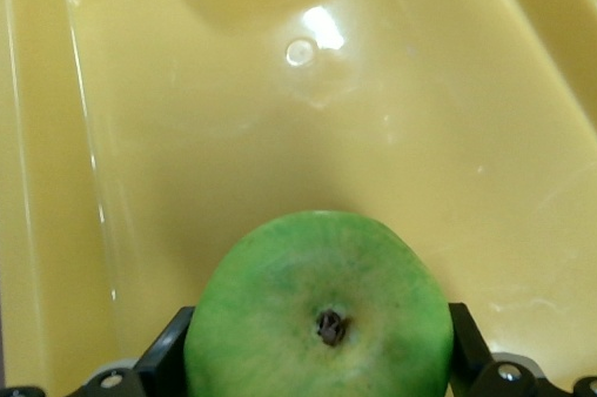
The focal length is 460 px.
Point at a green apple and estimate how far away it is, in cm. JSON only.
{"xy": [320, 335], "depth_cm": 11.0}
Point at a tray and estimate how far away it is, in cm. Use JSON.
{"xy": [437, 71], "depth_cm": 21.5}
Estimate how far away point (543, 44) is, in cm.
21.4
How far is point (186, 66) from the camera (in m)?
0.225
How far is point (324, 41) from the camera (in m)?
0.225
